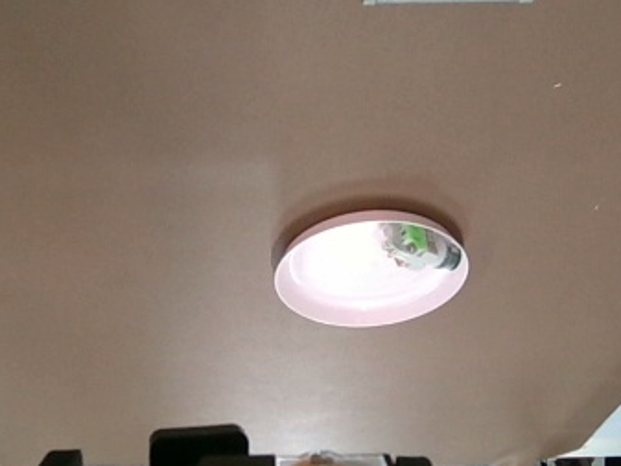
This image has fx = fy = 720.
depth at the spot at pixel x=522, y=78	51.4 centimetres
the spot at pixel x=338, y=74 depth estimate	50.0 centimetres
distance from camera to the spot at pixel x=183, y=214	61.9 centimetres
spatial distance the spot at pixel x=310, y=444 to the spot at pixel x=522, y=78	75.3 centimetres
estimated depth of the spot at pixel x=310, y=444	110.7 centimetres
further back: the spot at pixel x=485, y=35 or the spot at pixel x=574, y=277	The spot at pixel x=574, y=277
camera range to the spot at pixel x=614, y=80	51.9 centimetres
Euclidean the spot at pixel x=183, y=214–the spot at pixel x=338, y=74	20.0 centimetres
